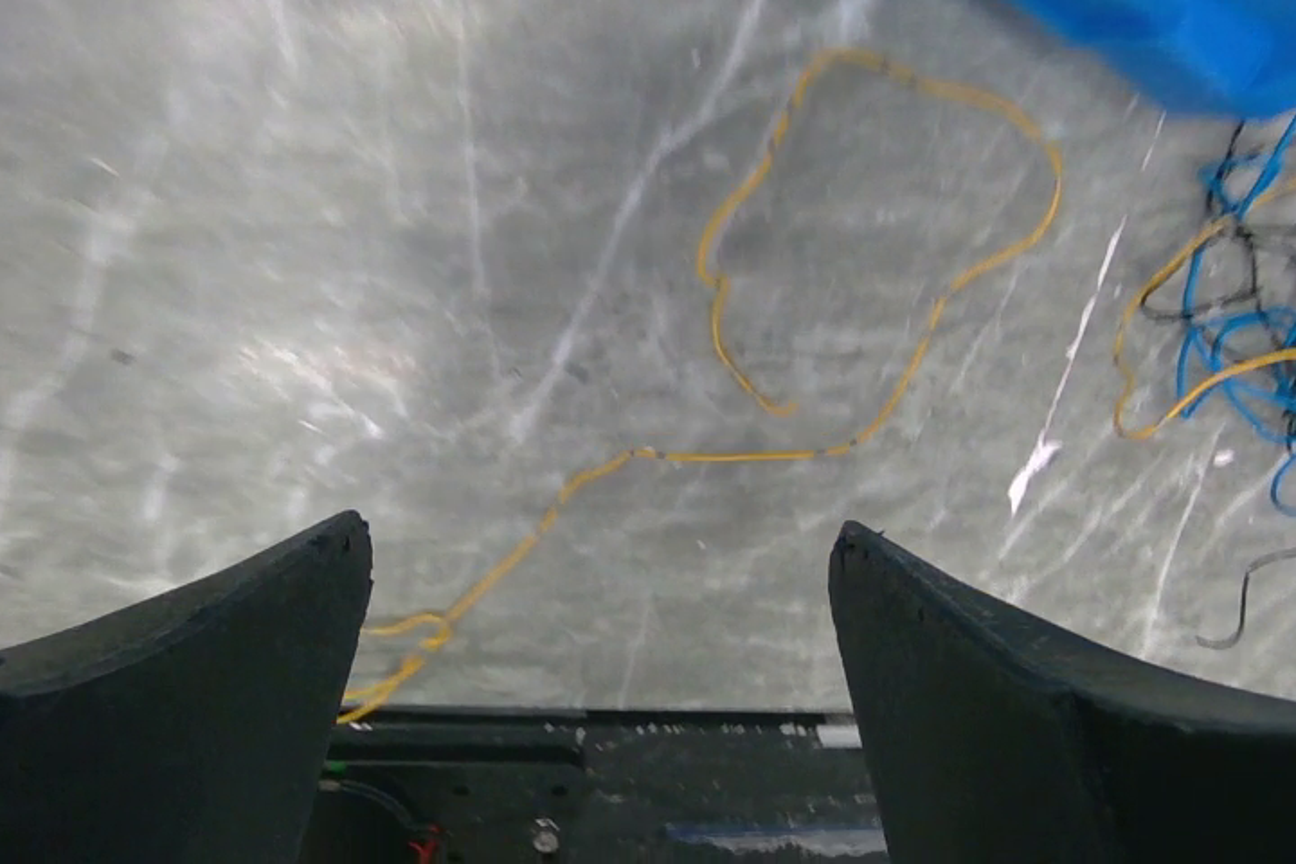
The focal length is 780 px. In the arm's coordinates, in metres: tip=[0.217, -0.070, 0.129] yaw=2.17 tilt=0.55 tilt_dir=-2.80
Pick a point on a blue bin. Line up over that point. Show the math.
Blue bin: pixel (1241, 58)
Going straight down, the gripper lands at: (559, 365)
Error right in the picture ≈ 0.161 m
Error up in the picture ≈ 0.091 m
Picture right, in the arm's axes = (cos(yaw), sin(yaw)) = (cos(2.17), sin(2.17)) = (-0.564, 0.826)
Picture up, in the arm's axes = (-sin(yaw), cos(yaw)) = (-0.826, -0.564)
Move = error right · picture right + error up · picture up = 0.161 · (-0.564, 0.826) + 0.091 · (-0.826, -0.564) = (-0.166, 0.082) m
Goal = tip + move = (0.217, -0.070) + (-0.166, 0.082) = (0.051, 0.012) m
Distance to move = √((-0.166)² + 0.082²) = 0.185 m
Lined up to begin with (within 0.02 m)? 0.185 ≥ 0.02, so no
